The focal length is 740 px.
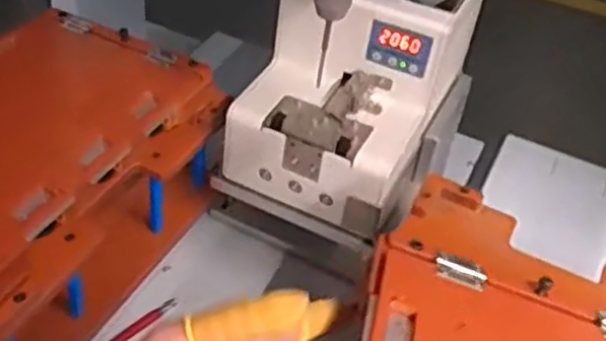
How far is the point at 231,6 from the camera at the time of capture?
90.5 cm

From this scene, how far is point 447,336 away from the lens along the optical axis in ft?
1.184

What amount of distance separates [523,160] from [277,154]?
12.19 inches

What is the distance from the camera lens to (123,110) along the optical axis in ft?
1.735

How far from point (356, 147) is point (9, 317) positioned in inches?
10.02

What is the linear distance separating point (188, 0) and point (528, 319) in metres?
0.619

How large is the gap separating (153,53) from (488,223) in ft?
0.907

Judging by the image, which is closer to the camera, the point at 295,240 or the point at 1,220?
the point at 1,220

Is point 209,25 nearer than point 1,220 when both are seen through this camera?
No

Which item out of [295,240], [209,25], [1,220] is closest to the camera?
[1,220]

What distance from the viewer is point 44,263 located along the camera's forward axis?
1.534ft

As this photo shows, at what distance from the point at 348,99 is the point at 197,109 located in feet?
0.382

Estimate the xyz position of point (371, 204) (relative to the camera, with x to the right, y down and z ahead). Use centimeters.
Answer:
(4.6, 2.3, 53.6)

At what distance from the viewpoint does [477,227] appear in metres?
0.541

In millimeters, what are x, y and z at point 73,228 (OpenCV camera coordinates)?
(-152, 38, 481)

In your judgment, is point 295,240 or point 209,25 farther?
point 209,25

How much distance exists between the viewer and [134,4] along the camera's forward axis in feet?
2.813

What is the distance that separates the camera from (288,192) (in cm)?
56.4

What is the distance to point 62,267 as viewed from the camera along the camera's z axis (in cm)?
47.7

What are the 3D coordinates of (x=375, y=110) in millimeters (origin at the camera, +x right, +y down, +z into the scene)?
(52, -46, 566)

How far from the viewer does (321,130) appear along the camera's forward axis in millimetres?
541

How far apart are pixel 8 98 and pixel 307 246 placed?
28.6cm

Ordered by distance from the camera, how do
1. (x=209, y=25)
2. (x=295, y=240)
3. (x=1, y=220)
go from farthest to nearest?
(x=209, y=25) → (x=295, y=240) → (x=1, y=220)
